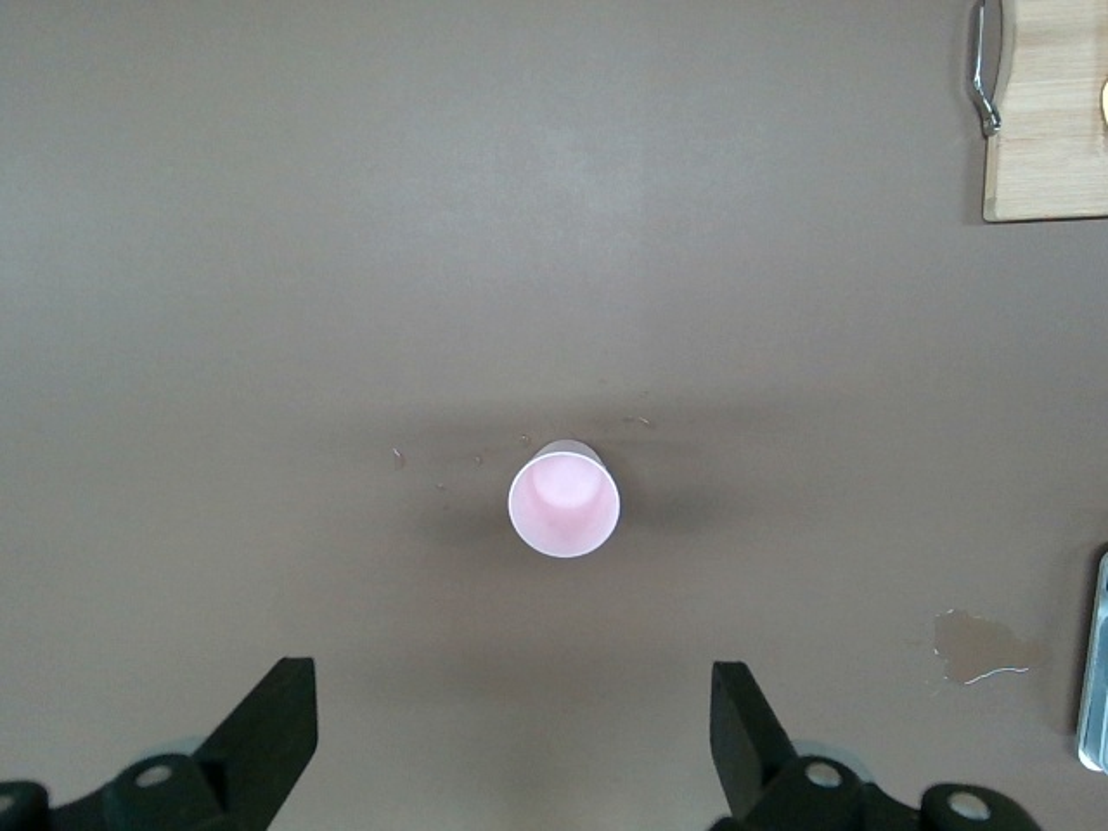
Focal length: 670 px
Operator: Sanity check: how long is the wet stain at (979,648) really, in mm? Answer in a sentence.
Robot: Tip to tip, the wet stain at (979,648) measures about 87 mm.
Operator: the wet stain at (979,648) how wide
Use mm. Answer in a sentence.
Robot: The breadth of the wet stain at (979,648) is about 56 mm.
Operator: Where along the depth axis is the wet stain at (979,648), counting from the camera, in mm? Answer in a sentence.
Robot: Looking through the camera, the wet stain at (979,648) is about 573 mm away.
